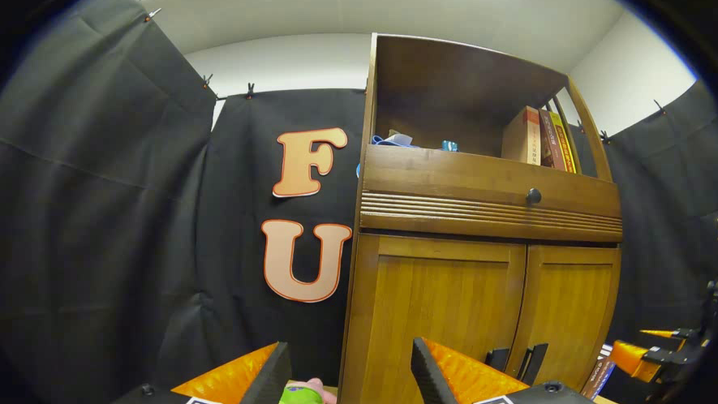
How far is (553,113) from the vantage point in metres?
0.598

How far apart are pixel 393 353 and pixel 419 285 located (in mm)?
128

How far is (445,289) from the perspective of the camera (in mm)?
351

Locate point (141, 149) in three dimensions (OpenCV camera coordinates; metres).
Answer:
(-0.626, -0.195, 0.547)

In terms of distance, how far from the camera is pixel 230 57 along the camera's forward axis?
1919 mm

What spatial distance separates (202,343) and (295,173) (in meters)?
0.805

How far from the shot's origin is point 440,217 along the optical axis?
36.9cm

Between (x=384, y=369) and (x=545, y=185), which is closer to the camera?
(x=384, y=369)

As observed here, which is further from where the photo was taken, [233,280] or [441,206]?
[233,280]

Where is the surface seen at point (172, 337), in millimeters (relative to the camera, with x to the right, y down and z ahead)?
(-611, 484, 572)

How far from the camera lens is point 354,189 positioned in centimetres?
92.3

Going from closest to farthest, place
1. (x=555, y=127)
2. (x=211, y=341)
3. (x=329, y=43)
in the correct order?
(x=555, y=127), (x=211, y=341), (x=329, y=43)

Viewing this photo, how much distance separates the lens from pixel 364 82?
1181mm

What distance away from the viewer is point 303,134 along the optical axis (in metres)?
1.010

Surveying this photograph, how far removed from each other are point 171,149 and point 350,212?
0.686m

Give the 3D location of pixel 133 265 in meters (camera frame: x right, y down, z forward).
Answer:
(-0.617, 0.178, 0.489)

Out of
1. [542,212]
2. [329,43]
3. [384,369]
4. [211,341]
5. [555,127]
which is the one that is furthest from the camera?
[329,43]

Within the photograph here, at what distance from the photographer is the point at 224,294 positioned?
812 millimetres

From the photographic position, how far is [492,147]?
802mm

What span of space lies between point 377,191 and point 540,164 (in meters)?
0.503

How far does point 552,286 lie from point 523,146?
424 millimetres

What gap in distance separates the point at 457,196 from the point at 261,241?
2.434ft

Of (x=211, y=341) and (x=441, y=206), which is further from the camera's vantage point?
(x=211, y=341)
